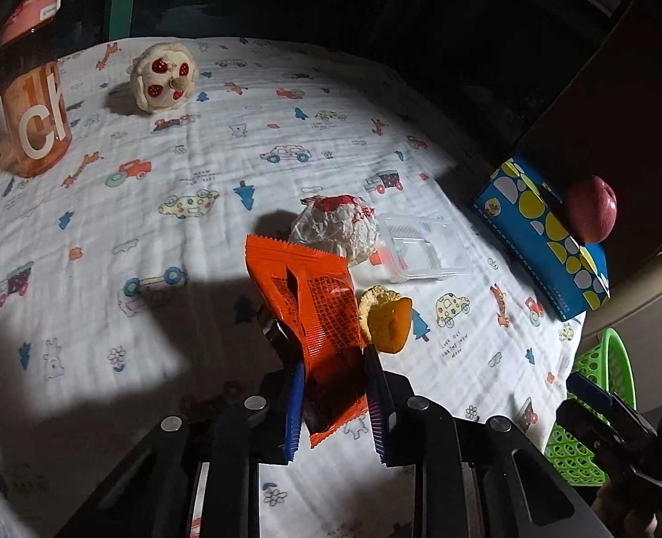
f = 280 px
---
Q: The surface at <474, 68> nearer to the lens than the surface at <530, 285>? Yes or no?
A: No
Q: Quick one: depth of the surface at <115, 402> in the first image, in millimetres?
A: About 108 mm
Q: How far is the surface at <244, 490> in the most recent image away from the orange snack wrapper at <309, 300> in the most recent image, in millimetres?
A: About 84 mm
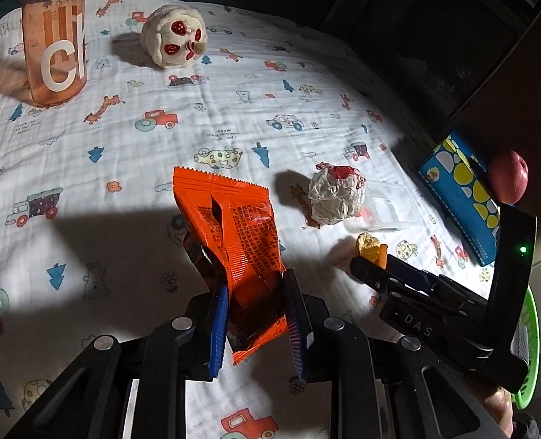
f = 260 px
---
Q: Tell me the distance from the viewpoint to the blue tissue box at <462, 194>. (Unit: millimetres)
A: About 322 mm
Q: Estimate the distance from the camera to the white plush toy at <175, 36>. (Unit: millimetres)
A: About 231 mm
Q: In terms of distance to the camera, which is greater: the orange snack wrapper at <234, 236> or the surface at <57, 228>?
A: The surface at <57, 228>
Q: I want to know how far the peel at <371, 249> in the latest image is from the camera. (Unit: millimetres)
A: About 220 mm
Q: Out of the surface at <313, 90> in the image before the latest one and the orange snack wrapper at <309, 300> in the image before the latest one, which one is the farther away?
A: The surface at <313, 90> in the image before the latest one
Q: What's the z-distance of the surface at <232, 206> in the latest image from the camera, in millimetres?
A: About 127 mm
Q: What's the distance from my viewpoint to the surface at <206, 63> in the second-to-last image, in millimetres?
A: About 329 mm
